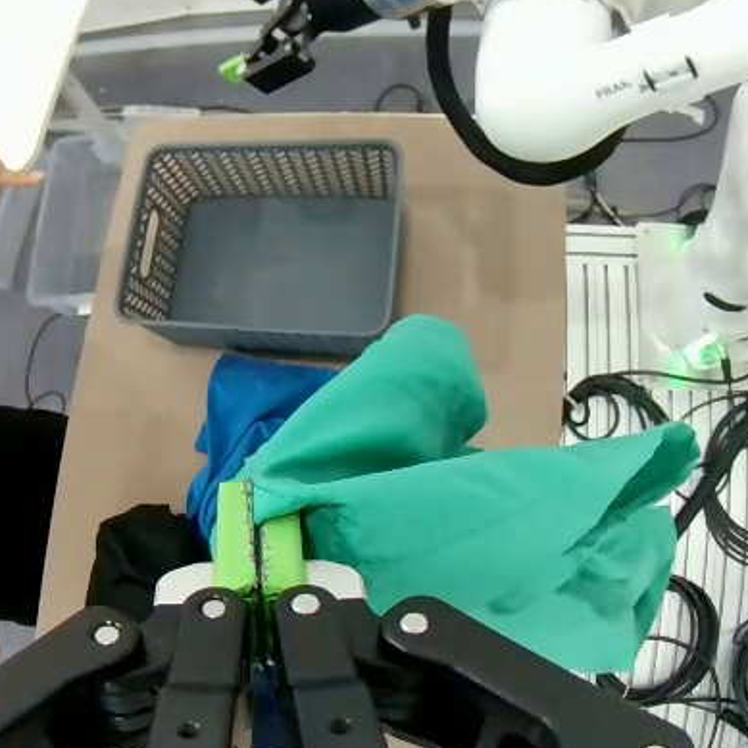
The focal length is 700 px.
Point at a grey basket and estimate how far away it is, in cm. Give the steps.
Position in the image: (264, 247)
Edges: (130, 238), (397, 250)
Span in the image = √((397 − 130)² + (250 − 238)²) = 267 px
Actual span ≈ 31.6 cm
Distance = focal length × actual span / span in the image = 700 × 31.6 / 267 = 82.8 cm
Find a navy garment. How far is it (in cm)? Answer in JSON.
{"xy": [254, 395], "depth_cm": 74.3}
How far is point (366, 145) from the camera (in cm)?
73.1
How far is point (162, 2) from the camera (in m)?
2.06
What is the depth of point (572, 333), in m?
0.89
